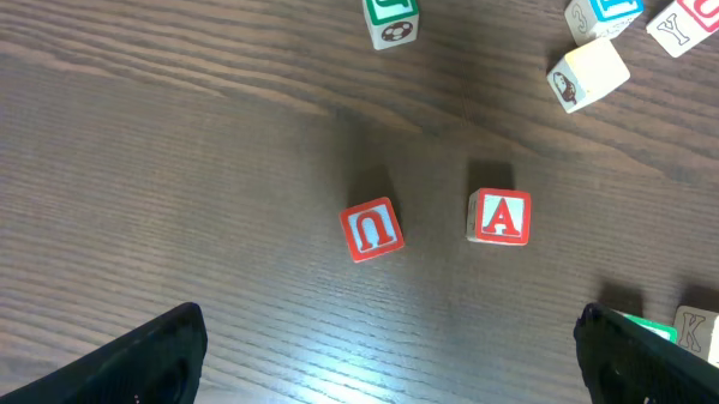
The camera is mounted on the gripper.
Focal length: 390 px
If a person looks straight into the lens, is the cube at pixel column 591, row 72 on their left side relative to the block at pixel column 390, row 8?
Yes.
A horizontal line sweeps down the photo from the top edge. Which of the cube at pixel column 591, row 72 or the block at pixel column 390, row 8 does it touch first?
The block.
If the picture loses rows of pixels from its top, does the block at pixel column 390, row 8 outlast the cube at pixel column 591, row 72?
No.
